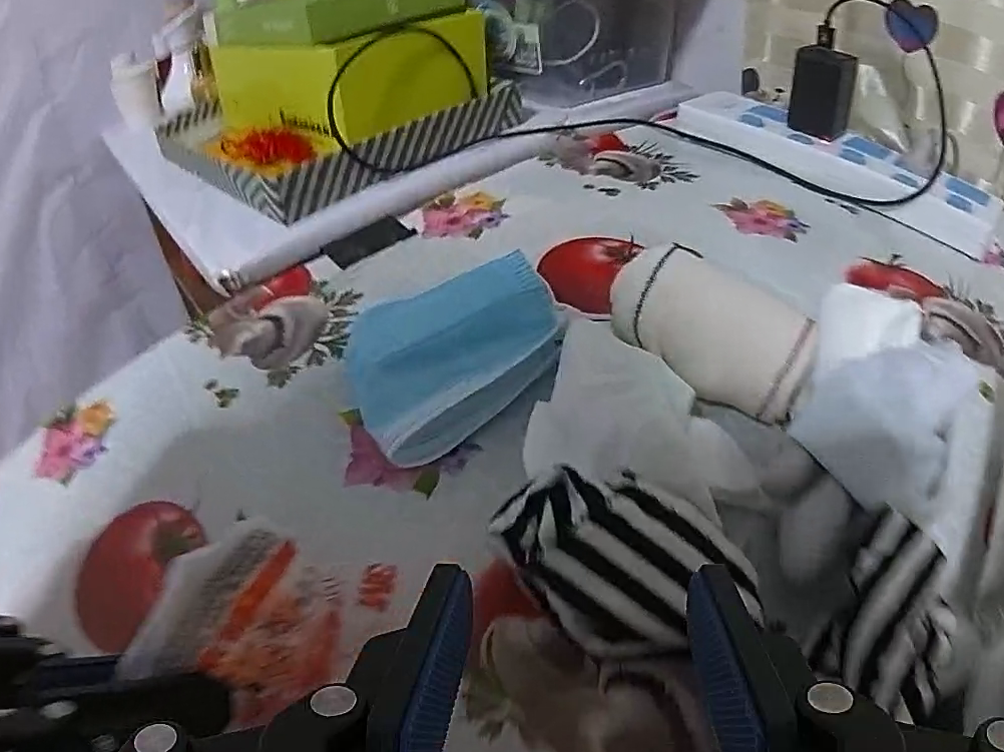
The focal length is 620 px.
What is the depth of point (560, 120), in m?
0.48
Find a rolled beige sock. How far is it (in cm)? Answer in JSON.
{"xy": [719, 326], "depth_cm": 21.3}
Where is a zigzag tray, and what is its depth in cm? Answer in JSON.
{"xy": [357, 177], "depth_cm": 38.1}
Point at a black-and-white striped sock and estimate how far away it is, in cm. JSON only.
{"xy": [629, 566], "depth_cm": 15.1}
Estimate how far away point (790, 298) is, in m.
0.29
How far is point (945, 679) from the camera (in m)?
0.11
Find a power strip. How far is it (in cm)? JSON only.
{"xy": [859, 155], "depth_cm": 38.2}
